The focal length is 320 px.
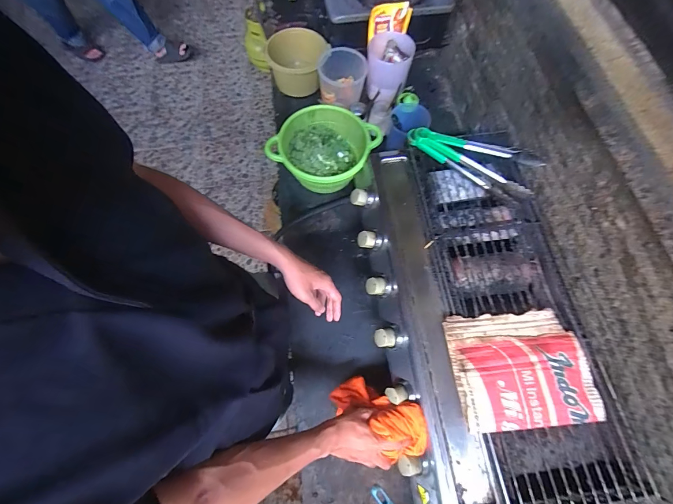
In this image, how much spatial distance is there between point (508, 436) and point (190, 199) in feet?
2.246

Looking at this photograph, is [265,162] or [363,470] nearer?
[363,470]

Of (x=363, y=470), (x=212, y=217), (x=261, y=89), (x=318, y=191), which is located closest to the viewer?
(x=212, y=217)

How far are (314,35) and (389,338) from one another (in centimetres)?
97.6

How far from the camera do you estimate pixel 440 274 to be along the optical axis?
695 millimetres

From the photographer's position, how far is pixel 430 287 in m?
0.696

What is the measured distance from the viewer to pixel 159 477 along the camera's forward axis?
0.855ft

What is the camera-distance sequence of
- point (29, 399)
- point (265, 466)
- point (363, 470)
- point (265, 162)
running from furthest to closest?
point (265, 162)
point (363, 470)
point (265, 466)
point (29, 399)

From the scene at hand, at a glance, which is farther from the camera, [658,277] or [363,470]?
[363,470]

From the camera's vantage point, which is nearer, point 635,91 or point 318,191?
point 635,91

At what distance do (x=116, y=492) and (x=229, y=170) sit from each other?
5.686 feet

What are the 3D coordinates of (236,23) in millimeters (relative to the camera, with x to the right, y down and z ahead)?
(-707, -1616, 2292)

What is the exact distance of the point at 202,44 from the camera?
7.206 feet

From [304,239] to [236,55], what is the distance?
6.135 ft

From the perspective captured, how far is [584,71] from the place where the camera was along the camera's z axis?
0.688m

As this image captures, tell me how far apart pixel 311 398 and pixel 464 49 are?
1.253 metres

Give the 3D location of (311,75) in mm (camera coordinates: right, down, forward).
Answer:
(-78, -553, 1015)

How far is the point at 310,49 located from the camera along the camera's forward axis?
1071mm

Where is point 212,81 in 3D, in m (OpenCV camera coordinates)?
(-0.787, -1.079, 2.054)

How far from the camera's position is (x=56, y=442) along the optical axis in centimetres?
19.1

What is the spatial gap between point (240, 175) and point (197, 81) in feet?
2.609

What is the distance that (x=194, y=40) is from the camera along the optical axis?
2219 mm

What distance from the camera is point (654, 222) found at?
0.580 m
